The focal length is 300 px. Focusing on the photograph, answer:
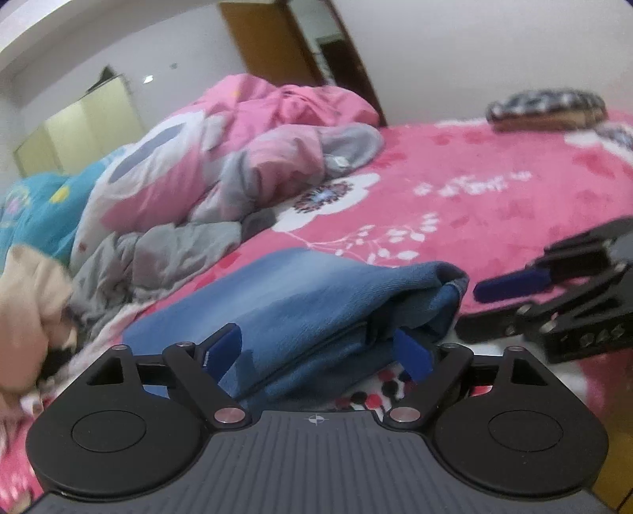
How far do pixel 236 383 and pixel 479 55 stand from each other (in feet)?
5.904

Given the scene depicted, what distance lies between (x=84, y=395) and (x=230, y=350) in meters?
0.071

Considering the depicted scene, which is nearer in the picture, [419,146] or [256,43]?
[419,146]

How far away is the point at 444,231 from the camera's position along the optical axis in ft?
0.924

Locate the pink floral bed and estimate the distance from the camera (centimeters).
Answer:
(475, 206), 29.5 centimeters

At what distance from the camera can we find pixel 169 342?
223 millimetres

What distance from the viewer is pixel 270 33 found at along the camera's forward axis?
2.200 metres

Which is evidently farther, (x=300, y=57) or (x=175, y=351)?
(x=300, y=57)

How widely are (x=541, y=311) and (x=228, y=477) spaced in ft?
0.475

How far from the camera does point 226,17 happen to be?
1822mm

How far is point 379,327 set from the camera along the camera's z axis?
169mm

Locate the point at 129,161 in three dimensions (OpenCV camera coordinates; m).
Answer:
(-0.422, -0.222, 0.541)

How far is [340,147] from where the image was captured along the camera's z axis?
0.682 metres

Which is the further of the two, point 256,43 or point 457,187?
point 256,43

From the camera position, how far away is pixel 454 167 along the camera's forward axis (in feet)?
1.444

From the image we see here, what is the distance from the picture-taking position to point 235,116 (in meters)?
0.797

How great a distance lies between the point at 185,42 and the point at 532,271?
3.122 meters

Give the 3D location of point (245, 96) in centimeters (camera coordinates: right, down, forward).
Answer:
(-26.0, -59.0, 92.5)
